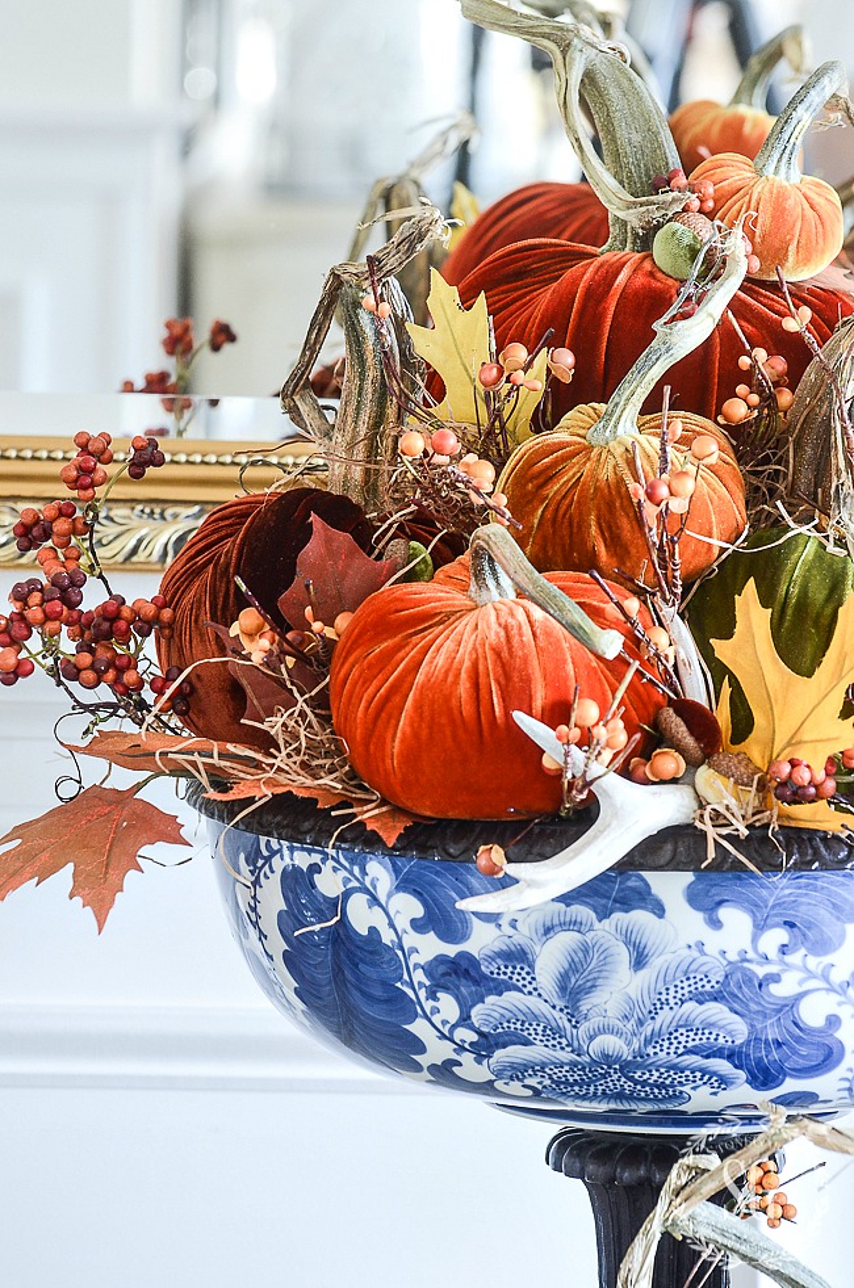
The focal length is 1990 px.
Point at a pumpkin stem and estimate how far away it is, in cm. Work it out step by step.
Position in the image: (363, 366)
Endpoints: (337, 490), (426, 206)
Size in the image = √((426 − 337)² + (490 − 206)²) = 298 px
True size ≈ 12.0 cm
Distance from the camera = focal length × true size / size in the image = 1990 × 12.0 / 298 = 80.1 cm
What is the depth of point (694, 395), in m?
0.78
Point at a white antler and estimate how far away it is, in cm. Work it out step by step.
Position in the image: (599, 840)
Endpoints: (468, 911), (681, 783)
Size in the image = √((681 − 468)² + (911 − 783)²) = 249 px
True size ≈ 8.1 cm
Distance from the camera = focal length × true size / size in the image = 1990 × 8.1 / 249 = 64.7 cm
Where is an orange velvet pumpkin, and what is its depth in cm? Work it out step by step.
Position in the image: (628, 318)
Endpoints: (463, 294), (821, 342)
Size in the image = √((821 − 463)² + (342 − 294)²) = 361 px
True size ≈ 14.4 cm
Distance from the camera = focal length × true size / size in the image = 1990 × 14.4 / 361 = 79.4 cm
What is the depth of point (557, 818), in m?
0.67
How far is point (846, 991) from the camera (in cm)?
68.9
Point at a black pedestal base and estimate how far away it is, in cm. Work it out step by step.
Position in the image: (633, 1199)
Endpoints: (573, 1128), (696, 1286)
Size in the image = √((696 − 573)² + (1286 − 1128)²) = 200 px
True size ≈ 8.3 cm
Distance from the camera = focal length × true size / size in the image = 1990 × 8.3 / 200 = 82.6 cm
